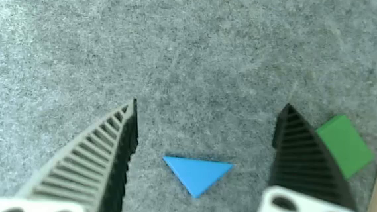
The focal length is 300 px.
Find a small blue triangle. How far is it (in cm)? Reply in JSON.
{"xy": [196, 173], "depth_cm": 17.7}
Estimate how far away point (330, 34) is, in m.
0.197
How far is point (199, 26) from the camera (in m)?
0.192
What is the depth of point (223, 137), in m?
0.191
